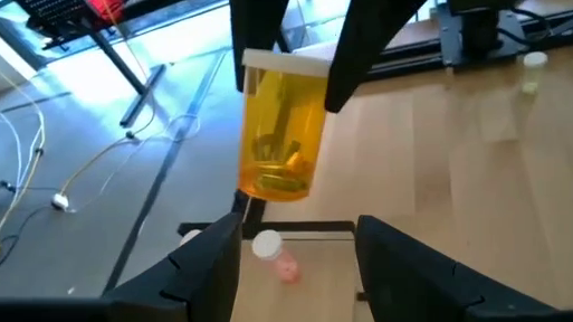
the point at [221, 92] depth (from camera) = 240 centimetres
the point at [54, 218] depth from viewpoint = 207 centimetres
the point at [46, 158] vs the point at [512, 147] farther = the point at [46, 158]
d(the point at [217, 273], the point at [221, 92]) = 242 centimetres
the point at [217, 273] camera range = 7 centimetres
